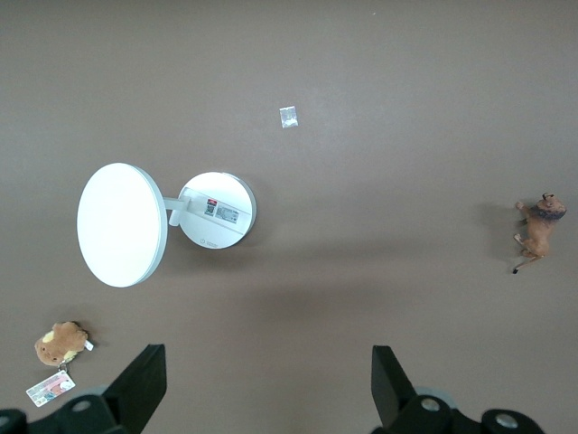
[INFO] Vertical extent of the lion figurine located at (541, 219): 6.1 centimetres
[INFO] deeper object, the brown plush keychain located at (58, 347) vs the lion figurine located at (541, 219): The brown plush keychain
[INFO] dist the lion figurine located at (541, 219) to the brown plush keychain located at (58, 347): 77.9 centimetres
